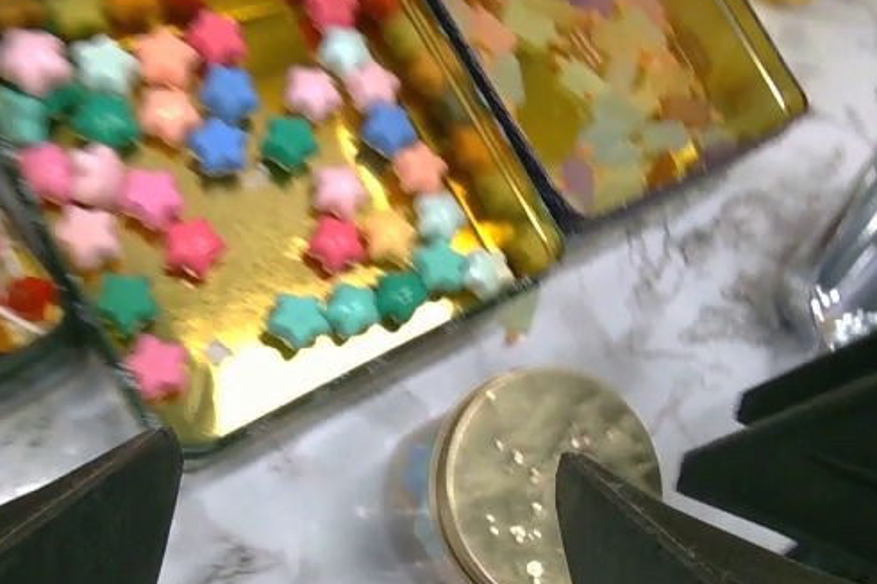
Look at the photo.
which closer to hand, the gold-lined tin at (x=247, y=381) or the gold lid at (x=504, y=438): the gold lid
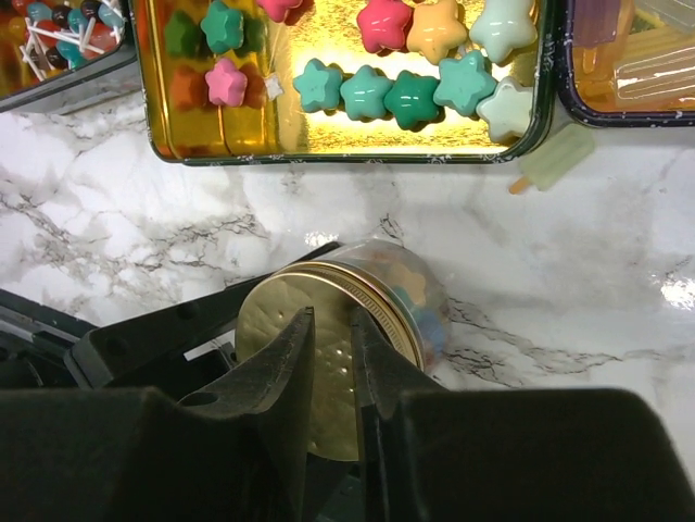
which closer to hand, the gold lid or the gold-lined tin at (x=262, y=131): the gold lid
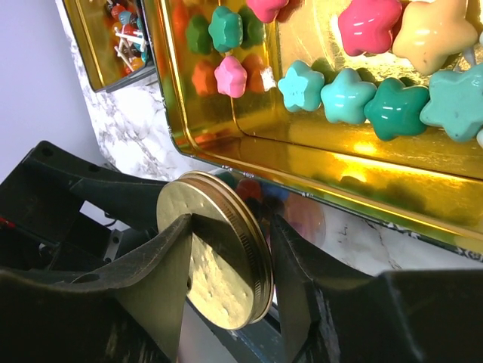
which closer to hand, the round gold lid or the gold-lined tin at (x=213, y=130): the round gold lid
